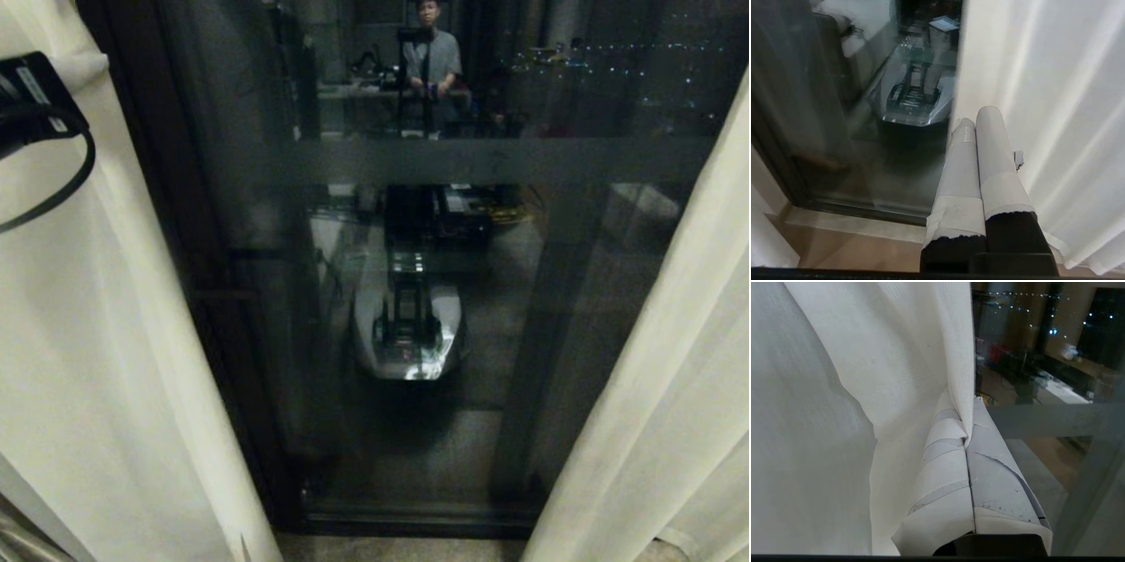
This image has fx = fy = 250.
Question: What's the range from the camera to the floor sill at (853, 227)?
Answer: 113.1 centimetres

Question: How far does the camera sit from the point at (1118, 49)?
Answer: 45.5 centimetres

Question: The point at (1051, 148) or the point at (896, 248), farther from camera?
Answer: The point at (896, 248)

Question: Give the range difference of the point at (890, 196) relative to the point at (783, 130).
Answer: 19.5 centimetres

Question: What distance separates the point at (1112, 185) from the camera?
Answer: 68.3 centimetres

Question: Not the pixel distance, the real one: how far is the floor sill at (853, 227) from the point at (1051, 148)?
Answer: 90.4 centimetres

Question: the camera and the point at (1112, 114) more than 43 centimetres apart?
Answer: Yep

